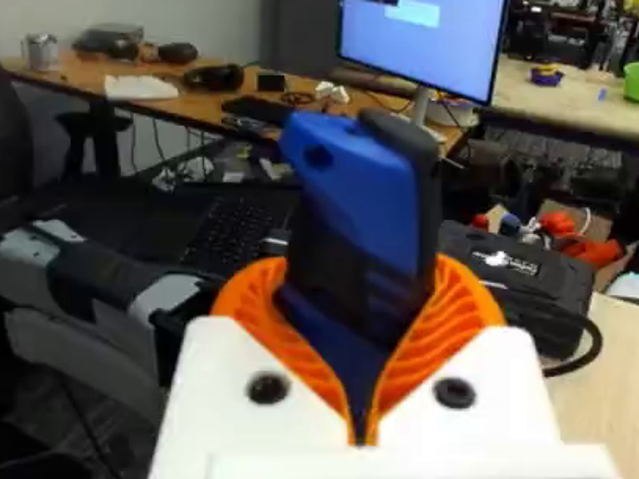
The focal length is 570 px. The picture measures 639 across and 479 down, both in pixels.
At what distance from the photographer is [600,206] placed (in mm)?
2458

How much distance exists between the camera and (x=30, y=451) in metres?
1.492

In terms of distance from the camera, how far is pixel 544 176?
279.9 centimetres

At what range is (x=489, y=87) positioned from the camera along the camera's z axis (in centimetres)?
135.8

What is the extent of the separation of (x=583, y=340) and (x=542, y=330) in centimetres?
9.4

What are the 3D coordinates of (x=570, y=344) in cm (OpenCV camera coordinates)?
(29.7, 12.5, 67.0)

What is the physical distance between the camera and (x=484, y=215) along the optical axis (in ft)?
3.549

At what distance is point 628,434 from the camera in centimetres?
59.9

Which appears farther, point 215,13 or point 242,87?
point 215,13

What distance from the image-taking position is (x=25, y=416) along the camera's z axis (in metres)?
1.587

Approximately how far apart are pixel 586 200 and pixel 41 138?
7.439 feet

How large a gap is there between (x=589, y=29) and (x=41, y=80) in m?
4.092

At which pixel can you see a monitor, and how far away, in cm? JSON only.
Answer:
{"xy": [426, 19], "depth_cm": 143.9}

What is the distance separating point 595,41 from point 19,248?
15.071 feet

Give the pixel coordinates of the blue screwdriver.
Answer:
(355, 231)

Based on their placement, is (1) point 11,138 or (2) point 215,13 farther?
(2) point 215,13

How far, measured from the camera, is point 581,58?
390.2 centimetres

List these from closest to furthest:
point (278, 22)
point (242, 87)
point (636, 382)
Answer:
point (636, 382) < point (242, 87) < point (278, 22)

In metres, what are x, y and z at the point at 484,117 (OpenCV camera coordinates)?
(0.609, -0.453, 2.092)
